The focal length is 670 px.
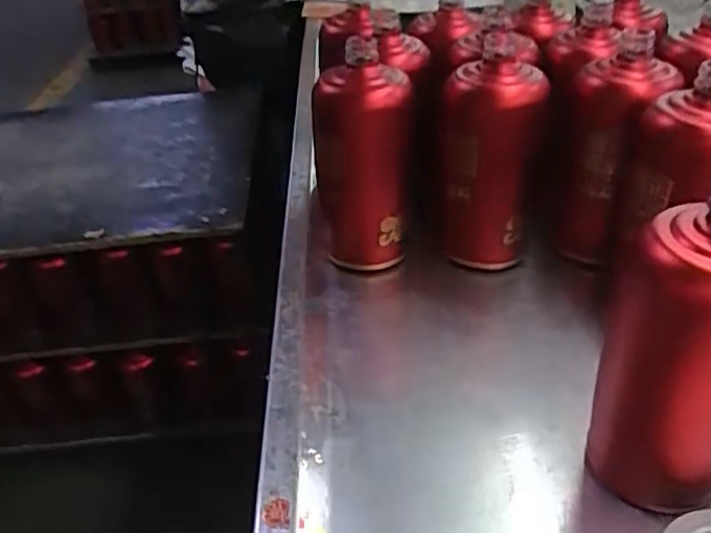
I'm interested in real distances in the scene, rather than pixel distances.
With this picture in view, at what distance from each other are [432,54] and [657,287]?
371 millimetres

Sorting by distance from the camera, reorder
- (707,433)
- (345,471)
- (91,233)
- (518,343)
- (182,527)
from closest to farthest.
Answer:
(707,433) → (345,471) → (518,343) → (91,233) → (182,527)

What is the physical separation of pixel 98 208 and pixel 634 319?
3.232 ft

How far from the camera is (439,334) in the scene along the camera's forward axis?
0.523 m

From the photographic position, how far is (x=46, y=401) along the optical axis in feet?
4.013

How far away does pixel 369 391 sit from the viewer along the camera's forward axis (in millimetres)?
471

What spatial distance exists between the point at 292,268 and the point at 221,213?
1.546 feet

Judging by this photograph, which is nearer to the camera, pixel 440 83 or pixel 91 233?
pixel 440 83

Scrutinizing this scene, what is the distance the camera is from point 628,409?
0.375 metres

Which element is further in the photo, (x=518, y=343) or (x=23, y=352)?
(x=23, y=352)

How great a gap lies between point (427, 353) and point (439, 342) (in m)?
0.019

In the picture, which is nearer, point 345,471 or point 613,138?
point 345,471

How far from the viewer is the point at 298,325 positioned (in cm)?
52.4

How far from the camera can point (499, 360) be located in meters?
0.494

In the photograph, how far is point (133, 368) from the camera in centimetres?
117.0

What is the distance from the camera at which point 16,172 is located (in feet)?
4.131

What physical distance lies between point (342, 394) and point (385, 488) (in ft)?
0.275

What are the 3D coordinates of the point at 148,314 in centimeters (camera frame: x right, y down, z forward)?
(-35.6, 8.2, 114.8)

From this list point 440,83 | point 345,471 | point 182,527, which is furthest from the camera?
point 182,527

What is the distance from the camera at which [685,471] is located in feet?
1.199

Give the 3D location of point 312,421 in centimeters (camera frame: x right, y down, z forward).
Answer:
(-2.9, 10.4, 44.5)

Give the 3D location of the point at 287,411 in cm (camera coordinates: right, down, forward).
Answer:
(-4.6, 9.8, 45.2)

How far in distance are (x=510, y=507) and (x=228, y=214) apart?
0.750 meters
